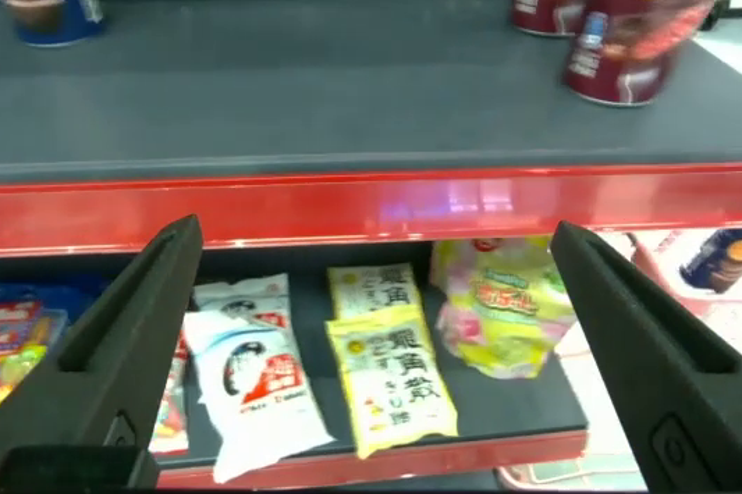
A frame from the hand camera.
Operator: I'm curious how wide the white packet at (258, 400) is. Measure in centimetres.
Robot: 12.4 cm
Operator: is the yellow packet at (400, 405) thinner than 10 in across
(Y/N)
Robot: Y
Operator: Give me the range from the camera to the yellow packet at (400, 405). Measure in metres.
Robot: 0.558 m
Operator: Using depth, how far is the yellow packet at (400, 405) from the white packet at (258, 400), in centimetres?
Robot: 17.1 cm
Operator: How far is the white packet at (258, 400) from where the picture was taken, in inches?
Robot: 21.3 in
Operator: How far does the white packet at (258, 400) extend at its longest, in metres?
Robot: 0.194 m
